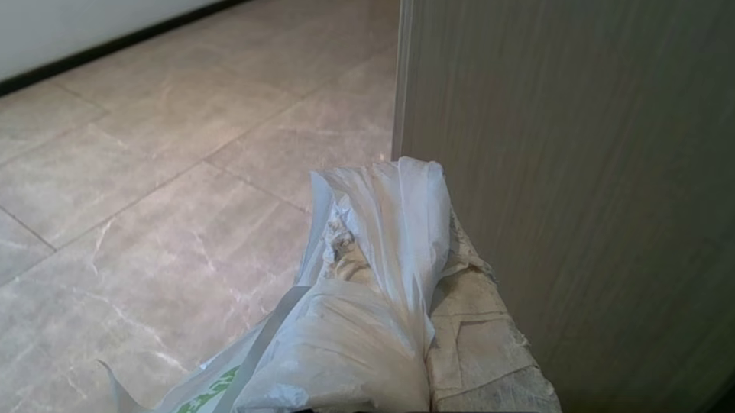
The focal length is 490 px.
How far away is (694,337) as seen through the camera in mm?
223

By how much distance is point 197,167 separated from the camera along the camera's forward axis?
1.26 meters

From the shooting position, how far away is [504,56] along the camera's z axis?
0.21 metres

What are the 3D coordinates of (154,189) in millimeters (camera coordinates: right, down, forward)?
(-524, -41, 1194)

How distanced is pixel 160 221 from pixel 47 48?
935 mm

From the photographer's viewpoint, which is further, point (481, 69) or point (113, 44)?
point (113, 44)

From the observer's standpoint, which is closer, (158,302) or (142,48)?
(158,302)

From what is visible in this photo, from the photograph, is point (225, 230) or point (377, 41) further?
point (377, 41)

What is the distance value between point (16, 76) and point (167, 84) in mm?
471

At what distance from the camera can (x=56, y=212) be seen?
44.07 inches

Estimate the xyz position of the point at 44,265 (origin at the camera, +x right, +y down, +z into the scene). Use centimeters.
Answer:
(-67.0, 12.2, 99.6)

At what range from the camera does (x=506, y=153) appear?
23.2 centimetres

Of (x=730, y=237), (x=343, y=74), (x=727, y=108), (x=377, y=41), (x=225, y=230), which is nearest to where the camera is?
(x=727, y=108)

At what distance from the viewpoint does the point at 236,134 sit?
1391 mm

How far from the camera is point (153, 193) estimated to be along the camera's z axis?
46.60 inches

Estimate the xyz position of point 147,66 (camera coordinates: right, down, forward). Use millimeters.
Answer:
(-772, -492, 1704)

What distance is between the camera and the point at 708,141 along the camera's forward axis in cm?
17.8

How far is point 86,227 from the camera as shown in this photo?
1087 mm

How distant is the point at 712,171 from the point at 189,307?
2.970 feet

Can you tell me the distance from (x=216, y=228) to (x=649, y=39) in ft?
3.37

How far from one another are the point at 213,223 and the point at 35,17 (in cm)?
103.2

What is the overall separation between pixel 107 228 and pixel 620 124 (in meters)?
1.12

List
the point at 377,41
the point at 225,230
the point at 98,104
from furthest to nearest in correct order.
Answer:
the point at 377,41
the point at 98,104
the point at 225,230
